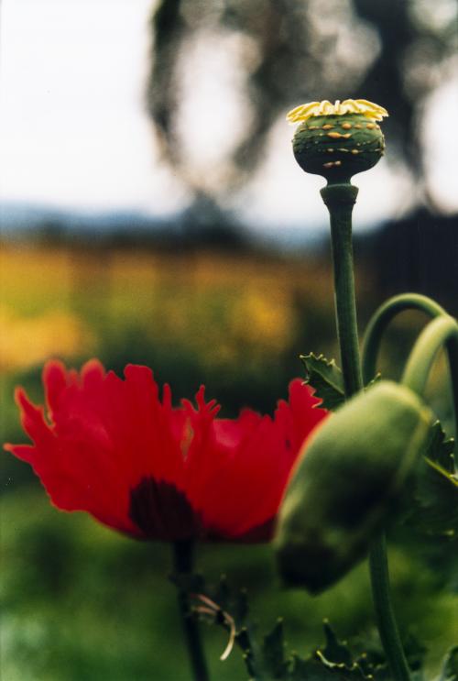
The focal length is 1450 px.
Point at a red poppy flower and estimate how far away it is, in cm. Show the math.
Pixel: (162, 454)
Opposite edges: (5, 445), (286, 476)
Size in the image = sqrt((286 - 5)^2 + (476 - 445)^2) = 283 px
True size: about 7.7 cm
Distance from the camera = focal length * true size / size in the image = 1450 * 7.7 / 283 = 39.5 cm
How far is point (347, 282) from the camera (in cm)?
33.4
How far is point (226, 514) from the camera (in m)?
0.410
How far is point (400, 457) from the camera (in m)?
0.268
